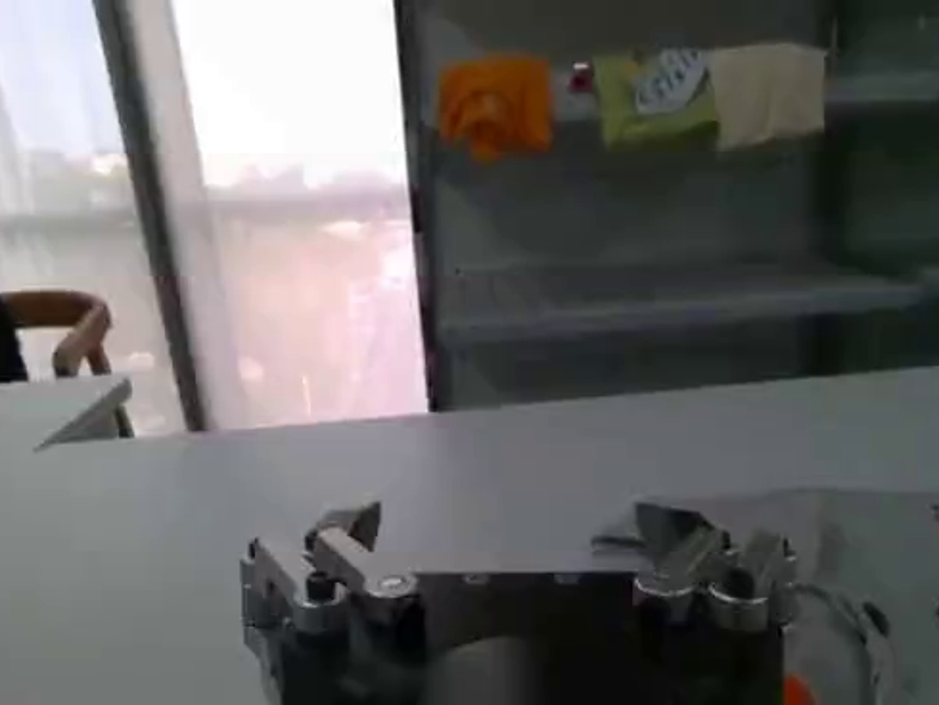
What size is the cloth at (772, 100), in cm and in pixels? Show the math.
Actual size: about 15.0 cm
Edges: (765, 45), (777, 138)
Size in the image = sqrt((777 - 765)^2 + (138 - 45)^2) = 94 px
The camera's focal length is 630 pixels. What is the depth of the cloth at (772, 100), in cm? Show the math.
Distance = focal length * actual size / size in the image = 630 * 15.0 / 94 = 100.5 cm
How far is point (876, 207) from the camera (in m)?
1.283
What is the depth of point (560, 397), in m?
1.552
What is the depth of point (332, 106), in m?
1.551
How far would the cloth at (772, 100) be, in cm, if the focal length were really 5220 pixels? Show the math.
Distance = focal length * actual size / size in the image = 5220 * 15.0 / 94 = 833.0 cm
